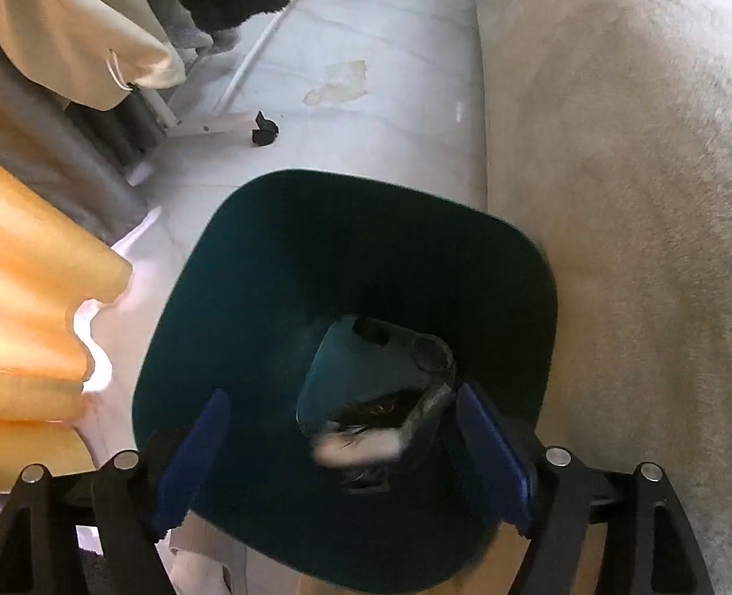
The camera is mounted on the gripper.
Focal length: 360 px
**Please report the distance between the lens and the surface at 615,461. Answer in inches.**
Somewhere near 3.3 inches.

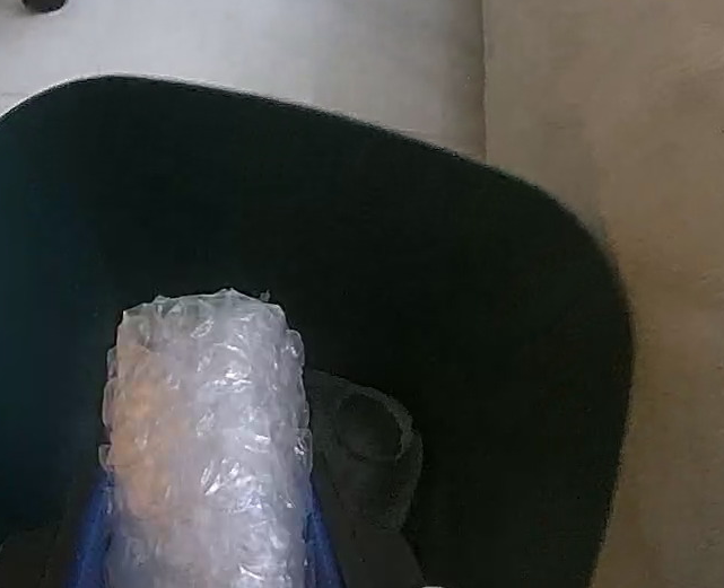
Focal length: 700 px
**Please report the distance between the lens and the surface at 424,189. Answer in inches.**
Somewhere near 8.6 inches.

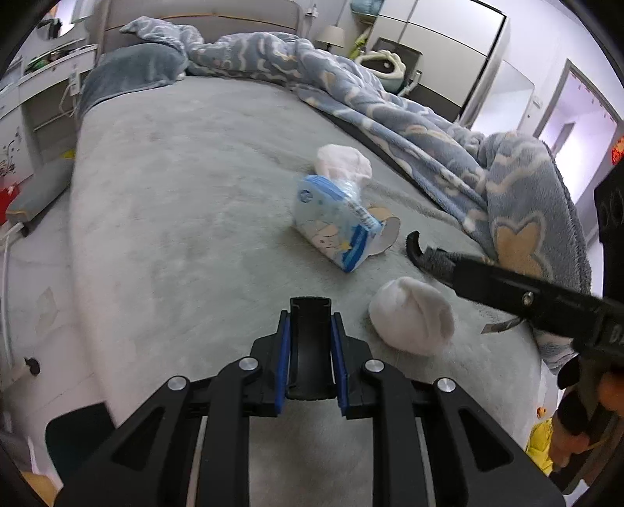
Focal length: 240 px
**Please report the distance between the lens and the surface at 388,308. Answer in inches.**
Somewhere near 6.1 inches.

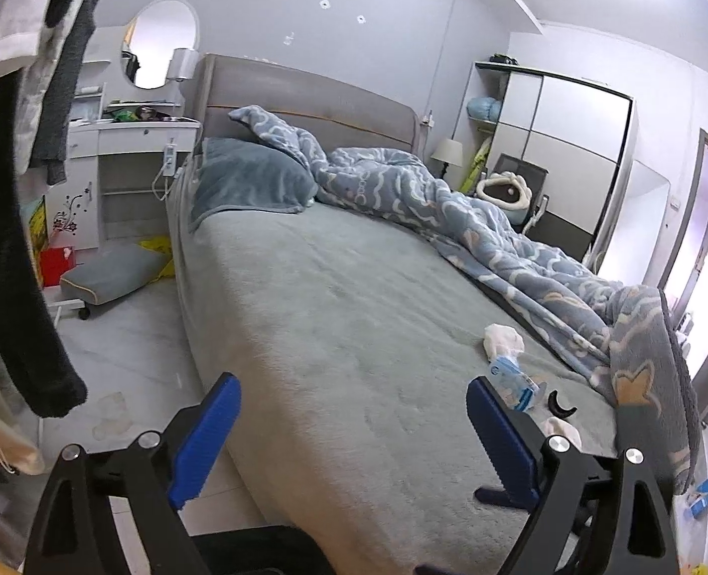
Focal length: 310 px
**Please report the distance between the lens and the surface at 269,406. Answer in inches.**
Somewhere near 14.1 inches.

